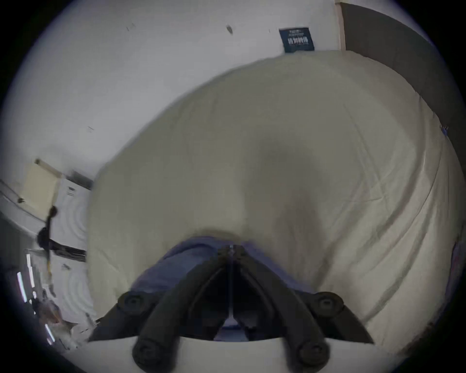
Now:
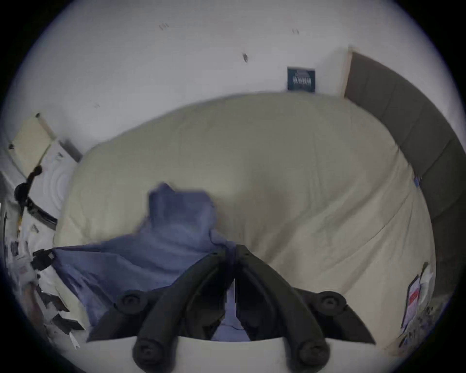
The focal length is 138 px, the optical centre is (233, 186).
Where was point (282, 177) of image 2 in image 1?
[320, 146]
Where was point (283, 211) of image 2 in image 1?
[335, 191]
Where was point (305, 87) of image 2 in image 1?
[303, 46]
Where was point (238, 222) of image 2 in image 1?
[282, 218]
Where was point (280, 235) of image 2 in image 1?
[338, 223]
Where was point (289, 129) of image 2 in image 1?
[307, 90]
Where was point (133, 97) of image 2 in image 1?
[123, 108]
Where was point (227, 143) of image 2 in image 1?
[240, 121]
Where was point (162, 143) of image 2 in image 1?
[165, 143]
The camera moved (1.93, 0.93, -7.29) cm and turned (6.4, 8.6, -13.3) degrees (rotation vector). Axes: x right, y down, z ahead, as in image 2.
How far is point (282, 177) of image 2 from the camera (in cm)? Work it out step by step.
Same point in image 1: (320, 146)
Lens distortion: too large to triangulate
Depth ≈ 30.6 cm
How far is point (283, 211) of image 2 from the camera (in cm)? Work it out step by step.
Same point in image 1: (335, 191)
Lens distortion: too large to triangulate
Depth ≈ 26.5 cm
